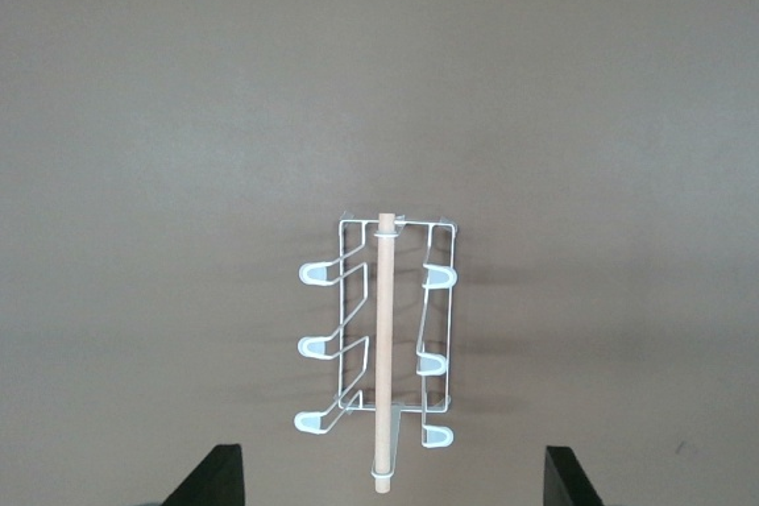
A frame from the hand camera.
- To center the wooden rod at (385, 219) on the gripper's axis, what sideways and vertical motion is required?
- 2.3 centimeters left, then 9.2 centimeters up
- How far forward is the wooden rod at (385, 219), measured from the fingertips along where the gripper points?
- Roughly 26.6 centimeters
